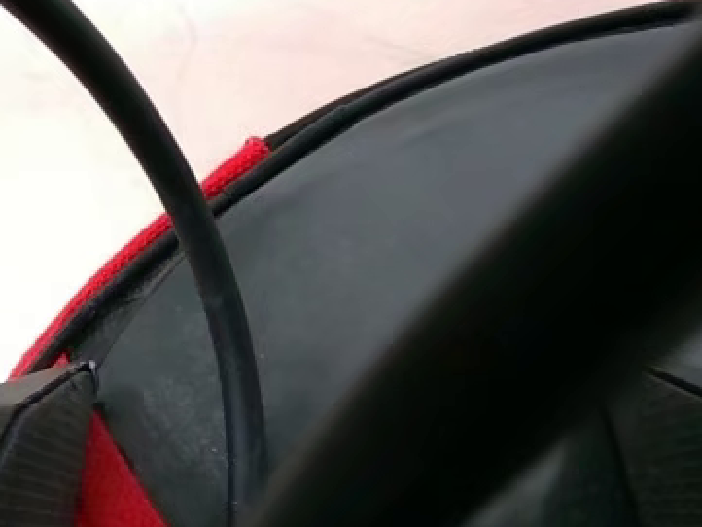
Which one is farther, camera-wise: the spot at pixel [4, 424] or the spot at pixel [584, 43]? Reply in plain English. My answer is the spot at pixel [584, 43].
What is the range offset of the spot at pixel [265, 366] behind the spot at pixel [32, 2]? Reply in plain English. About 1.1 inches.
Guess how far the spot at pixel [115, 333] is from the lens. Reply in plain English. I'd say 4.2 inches.
Which one's further back, the spot at pixel [687, 518] or the spot at pixel [154, 298]? Reply in plain English. The spot at pixel [154, 298] lies farther out.
